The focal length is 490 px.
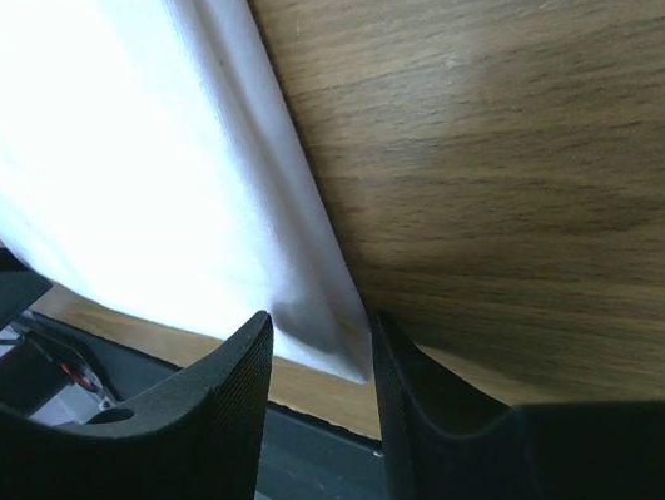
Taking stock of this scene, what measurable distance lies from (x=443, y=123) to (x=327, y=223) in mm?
45

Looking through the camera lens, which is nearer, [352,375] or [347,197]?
[347,197]

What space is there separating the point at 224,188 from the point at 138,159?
0.038 m

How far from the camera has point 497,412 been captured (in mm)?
73

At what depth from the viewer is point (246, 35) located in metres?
0.104

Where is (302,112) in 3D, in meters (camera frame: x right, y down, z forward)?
(-0.007, -0.033, 0.117)

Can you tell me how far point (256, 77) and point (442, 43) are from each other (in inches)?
1.63

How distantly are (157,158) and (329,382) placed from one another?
0.108 meters

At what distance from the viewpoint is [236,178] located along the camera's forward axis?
12.0 centimetres

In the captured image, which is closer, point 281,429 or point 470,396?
point 470,396

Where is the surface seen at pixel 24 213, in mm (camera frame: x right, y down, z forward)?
(-155, -18, 248)

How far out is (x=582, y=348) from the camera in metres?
0.111

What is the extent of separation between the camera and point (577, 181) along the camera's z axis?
8.8cm

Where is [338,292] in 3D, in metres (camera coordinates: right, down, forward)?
(0.002, 0.012, 0.138)

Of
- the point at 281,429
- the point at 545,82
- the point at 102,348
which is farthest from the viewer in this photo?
the point at 102,348

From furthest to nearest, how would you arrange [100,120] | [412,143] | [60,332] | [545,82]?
[60,332] → [100,120] → [412,143] → [545,82]

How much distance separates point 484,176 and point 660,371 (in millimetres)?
57

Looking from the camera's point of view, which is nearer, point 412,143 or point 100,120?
point 412,143

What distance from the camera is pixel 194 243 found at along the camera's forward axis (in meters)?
0.155

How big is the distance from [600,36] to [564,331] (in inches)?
2.53

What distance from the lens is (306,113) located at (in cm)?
11.7

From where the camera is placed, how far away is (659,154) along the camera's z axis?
0.078 m

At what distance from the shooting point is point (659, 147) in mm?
77
